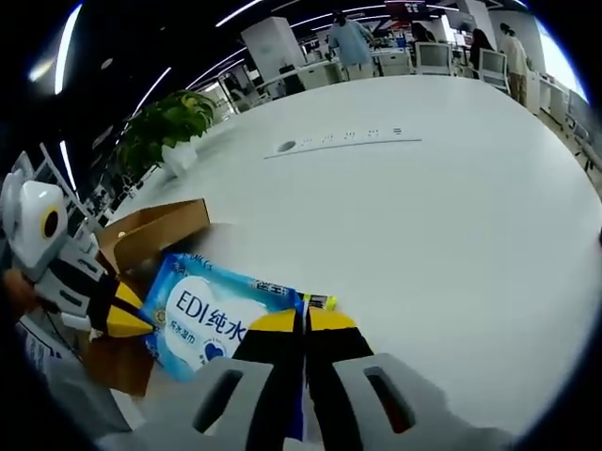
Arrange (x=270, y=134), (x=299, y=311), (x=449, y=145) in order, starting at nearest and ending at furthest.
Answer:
1. (x=299, y=311)
2. (x=449, y=145)
3. (x=270, y=134)

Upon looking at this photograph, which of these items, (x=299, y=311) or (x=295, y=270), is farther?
(x=295, y=270)

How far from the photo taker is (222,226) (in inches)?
10.81

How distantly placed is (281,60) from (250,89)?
117.5 cm

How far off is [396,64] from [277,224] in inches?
109.45

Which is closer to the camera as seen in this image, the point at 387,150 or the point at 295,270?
the point at 295,270

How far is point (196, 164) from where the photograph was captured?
579mm

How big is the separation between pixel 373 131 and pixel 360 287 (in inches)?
10.71

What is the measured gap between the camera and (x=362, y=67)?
1.795m

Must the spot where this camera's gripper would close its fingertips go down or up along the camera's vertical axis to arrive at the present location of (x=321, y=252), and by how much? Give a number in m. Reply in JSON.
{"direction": "up", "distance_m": 0.027}

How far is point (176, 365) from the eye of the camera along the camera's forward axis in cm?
10.3

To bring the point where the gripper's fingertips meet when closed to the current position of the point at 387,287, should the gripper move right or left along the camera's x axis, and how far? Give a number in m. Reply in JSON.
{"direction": "right", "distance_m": 0.056}

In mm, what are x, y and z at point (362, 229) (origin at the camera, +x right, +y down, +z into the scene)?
(58, 7, 185)

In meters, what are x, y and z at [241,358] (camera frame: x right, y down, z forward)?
(-0.024, 0.054, 0.062)

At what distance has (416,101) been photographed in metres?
0.349

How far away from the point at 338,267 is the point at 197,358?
0.457 ft

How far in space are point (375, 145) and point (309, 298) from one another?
240 mm

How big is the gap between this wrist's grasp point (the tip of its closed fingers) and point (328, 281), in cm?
3.8

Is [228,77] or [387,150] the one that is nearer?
[387,150]

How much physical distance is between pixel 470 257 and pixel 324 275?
13.4 centimetres

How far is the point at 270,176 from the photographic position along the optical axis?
31.8cm

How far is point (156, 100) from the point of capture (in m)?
3.940

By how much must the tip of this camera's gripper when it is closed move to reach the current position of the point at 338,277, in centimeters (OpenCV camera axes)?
(2.0, -0.8, 3.5)

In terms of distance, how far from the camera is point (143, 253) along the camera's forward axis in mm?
168

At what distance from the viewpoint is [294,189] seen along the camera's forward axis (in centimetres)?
26.8

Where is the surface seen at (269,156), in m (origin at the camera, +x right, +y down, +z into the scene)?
(-0.064, -0.130, 0.373)

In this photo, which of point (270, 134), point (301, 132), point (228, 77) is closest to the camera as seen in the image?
point (301, 132)
